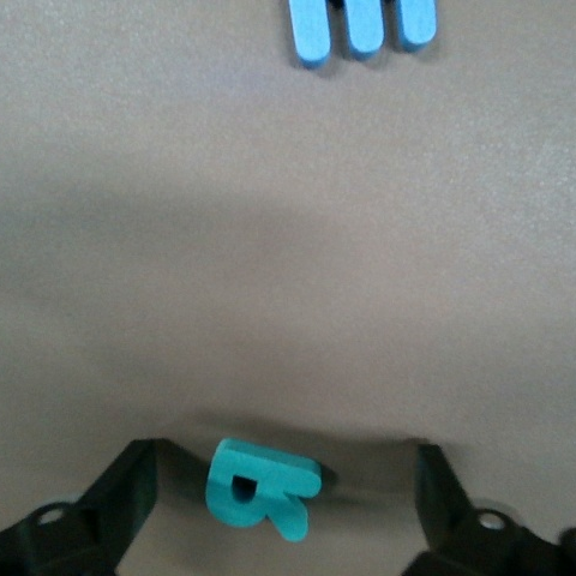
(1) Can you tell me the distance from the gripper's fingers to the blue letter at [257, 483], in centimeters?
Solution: 2.8
